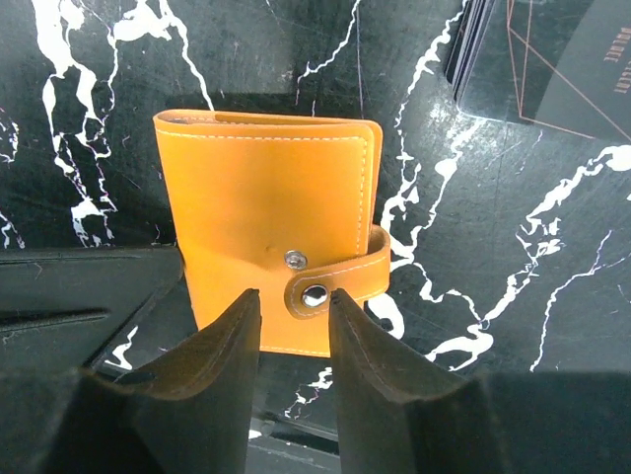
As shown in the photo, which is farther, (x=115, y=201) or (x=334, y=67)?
(x=115, y=201)

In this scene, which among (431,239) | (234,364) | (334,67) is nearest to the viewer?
(234,364)

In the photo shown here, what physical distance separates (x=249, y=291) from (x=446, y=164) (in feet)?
0.266

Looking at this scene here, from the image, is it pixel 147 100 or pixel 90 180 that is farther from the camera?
pixel 90 180

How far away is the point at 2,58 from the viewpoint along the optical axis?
14.6 cm

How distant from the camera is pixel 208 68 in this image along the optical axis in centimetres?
14.1

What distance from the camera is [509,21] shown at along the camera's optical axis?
0.358 feet

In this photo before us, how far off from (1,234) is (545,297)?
247 millimetres

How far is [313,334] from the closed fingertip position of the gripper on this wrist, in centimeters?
3.8

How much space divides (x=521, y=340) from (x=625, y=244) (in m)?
0.060

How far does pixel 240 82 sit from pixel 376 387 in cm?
11.3

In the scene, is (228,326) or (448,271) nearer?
(228,326)

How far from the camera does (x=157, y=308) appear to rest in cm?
21.1

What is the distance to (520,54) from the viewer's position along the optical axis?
4.46 inches

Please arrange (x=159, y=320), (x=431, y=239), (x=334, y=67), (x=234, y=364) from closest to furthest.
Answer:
1. (x=234, y=364)
2. (x=334, y=67)
3. (x=431, y=239)
4. (x=159, y=320)

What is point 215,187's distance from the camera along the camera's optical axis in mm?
146

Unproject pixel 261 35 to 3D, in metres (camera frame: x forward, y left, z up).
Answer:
(0.134, 0.017, 0.063)

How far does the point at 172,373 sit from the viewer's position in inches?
2.91

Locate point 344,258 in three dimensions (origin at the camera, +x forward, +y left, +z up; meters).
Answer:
(0.159, -0.011, -0.008)

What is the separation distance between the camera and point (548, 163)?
14.8cm

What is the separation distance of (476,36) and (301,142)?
0.056 metres

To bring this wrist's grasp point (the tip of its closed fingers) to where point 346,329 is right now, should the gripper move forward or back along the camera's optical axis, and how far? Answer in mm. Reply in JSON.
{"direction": "back", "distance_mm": 45}

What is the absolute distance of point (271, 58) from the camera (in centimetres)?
13.8

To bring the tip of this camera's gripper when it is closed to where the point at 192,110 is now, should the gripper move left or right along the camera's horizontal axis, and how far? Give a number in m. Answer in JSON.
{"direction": "left", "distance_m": 0.035}

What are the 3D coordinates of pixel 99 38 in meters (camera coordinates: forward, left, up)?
(0.139, 0.072, 0.066)

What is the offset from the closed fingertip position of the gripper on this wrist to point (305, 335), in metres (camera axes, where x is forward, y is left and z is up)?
(0.032, -0.003, -0.021)

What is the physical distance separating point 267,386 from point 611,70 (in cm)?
20.7
